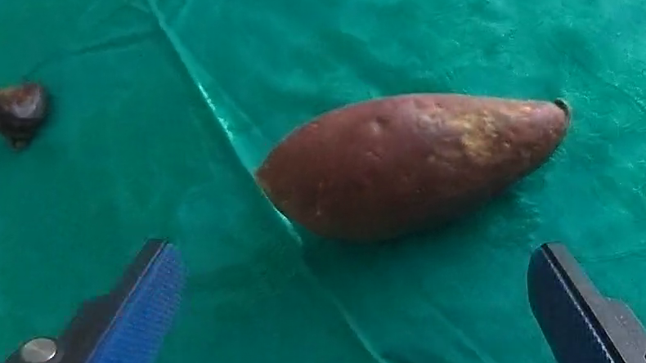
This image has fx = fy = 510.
Check this for me: is the brown sweet potato narrower than 2.8 inches? Return a boolean.
True
Which way should someone move the small dark fruit seen at <15, 114> so it appears centred left-to-right in the photo, with the camera unchanged?
Right.
Depth from the camera, the brown sweet potato as reference: is the small dark fruit seen at <15, 114> farther or closer?
Farther.
For a robot that picked up the brown sweet potato, which way would it carry it to reach the small dark fruit seen at <15, 114>, left or right in the frame?
Left.
